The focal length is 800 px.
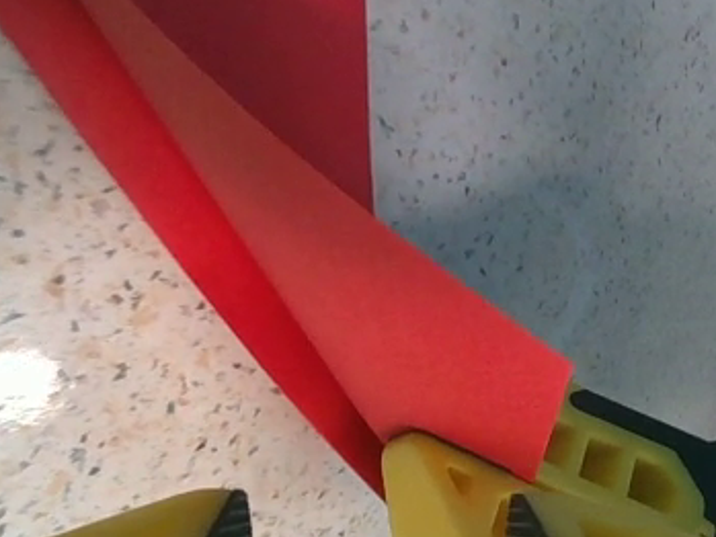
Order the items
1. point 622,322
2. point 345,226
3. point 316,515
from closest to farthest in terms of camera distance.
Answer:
1. point 345,226
2. point 316,515
3. point 622,322

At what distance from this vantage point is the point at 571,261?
281mm

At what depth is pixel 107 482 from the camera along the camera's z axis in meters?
0.163

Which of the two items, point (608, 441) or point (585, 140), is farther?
point (585, 140)

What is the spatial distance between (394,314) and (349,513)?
4.39 inches

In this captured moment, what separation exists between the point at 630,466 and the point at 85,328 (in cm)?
11.6

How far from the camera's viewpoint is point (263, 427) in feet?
0.631

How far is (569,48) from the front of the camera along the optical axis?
22.8cm

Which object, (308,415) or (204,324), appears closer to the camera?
(204,324)

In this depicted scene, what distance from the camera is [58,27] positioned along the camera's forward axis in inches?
4.69

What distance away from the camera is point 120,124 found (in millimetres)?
132

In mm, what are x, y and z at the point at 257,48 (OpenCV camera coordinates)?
(-19, -41, 148)

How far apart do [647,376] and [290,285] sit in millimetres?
290

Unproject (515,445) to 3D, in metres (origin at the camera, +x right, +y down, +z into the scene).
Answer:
(0.031, 0.035, 0.157)

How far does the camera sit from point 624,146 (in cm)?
27.7

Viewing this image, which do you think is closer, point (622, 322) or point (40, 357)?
point (40, 357)

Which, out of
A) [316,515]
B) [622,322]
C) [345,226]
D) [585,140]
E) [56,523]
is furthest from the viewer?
[622,322]

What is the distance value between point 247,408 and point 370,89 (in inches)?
3.07

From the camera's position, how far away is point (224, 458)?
186mm

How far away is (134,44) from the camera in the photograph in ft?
0.395

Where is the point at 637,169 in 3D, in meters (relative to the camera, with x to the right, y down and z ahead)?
(0.103, -0.037, 0.293)

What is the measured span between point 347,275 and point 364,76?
53mm

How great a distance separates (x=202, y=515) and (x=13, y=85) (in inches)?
2.91
